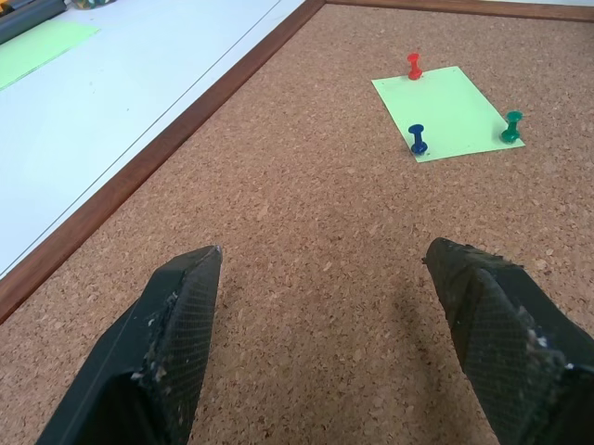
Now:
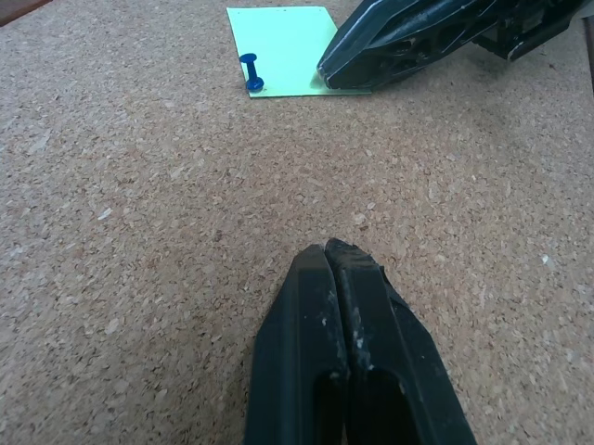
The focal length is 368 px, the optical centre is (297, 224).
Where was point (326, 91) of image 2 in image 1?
[482, 148]
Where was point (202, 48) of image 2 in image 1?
[364, 118]
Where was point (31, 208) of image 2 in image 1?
[271, 263]
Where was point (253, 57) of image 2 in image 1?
[420, 127]
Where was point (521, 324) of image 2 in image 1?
out of view
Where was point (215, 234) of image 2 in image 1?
[418, 281]
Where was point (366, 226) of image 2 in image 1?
[549, 271]
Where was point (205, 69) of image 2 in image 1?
[371, 136]
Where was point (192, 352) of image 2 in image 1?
[424, 378]
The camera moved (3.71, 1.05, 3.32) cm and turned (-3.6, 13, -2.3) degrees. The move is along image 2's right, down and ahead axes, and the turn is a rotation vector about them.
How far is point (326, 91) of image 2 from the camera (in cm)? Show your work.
Match in image 1: (482, 148)
Lens distortion: small
With the camera's turn undone = (482, 148) rotated by (3.6, -13, 2.3) degrees = (391, 136)
Disparity in x = 391 - 326 = 65 px
Pixels from centre = 391 - 297 = 94 px
Depth = (focal length * move right - pixels from centre * move ahead) / disparity = (368 * 3.71 - 94 * 3.32) / 65 = (1365.28 - 312.08) / 65 = 1053.2 / 65 = 16.2 cm
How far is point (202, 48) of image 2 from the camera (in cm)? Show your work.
Match in image 1: (364, 118)
Lens distortion: small
With the camera's turn undone = (364, 118) rotated by (3.6, -13, 2.3) degrees = (285, 96)
Disparity in x = 285 - 202 = 83 px
Pixels from centre = 285 - 297 = -12 px
Depth = (focal length * move right - pixels from centre * move ahead) / disparity = (368 * 3.71 - (-12) * 3.32) / 83 = (1365.28 - (-39.84)) / 83 = 1405.12 / 83 = 16.9 cm
